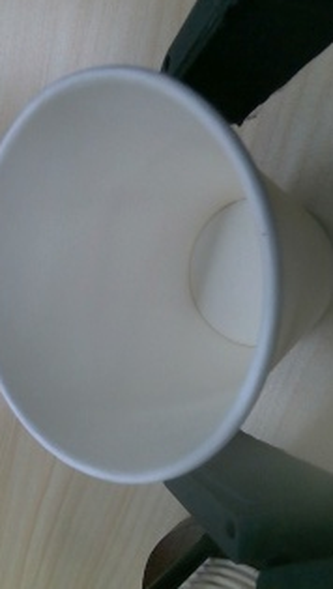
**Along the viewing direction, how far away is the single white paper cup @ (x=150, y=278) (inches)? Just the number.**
5.0

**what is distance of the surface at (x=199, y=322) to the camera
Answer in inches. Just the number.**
5.8

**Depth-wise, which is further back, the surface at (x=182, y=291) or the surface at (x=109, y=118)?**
surface at (x=182, y=291)

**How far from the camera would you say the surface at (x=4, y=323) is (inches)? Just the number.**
3.9

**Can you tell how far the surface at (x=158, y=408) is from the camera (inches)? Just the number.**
3.3

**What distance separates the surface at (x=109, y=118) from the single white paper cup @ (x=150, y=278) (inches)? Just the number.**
2.3

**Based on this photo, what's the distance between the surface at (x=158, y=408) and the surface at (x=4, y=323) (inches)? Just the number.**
1.7

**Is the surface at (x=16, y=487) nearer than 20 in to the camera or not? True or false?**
True.

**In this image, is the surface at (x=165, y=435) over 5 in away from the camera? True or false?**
False.

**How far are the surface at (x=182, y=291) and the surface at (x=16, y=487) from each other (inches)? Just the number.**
7.5

